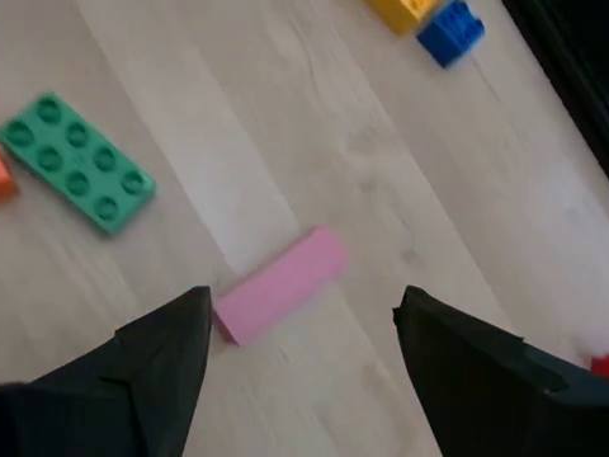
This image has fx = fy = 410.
How far does the surface at x=98, y=210 lie from the point of view of this shot?
1) 0.023 meters 2) 0.170 meters 3) 0.045 meters 4) 0.087 meters
Answer: 2
From this vantage point, how far off is the surface at x=471, y=111?
1) 0.154 meters 2) 0.079 meters 3) 0.300 meters 4) 0.040 meters
Answer: 3
Not the pixel distance, the real one: how far is the surface at x=84, y=279 from the surface at x=551, y=114?
1) 1.586 meters 2) 0.742 meters 3) 0.347 meters
Answer: 3
